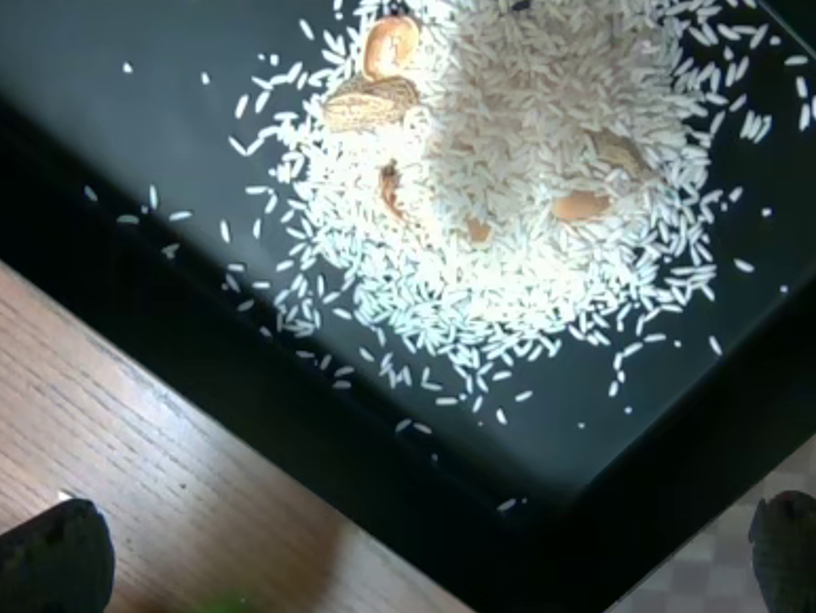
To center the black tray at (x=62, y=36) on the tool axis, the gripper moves 4.1 inches to the left and 2.0 inches up.
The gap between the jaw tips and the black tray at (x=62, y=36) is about 7.1 inches.
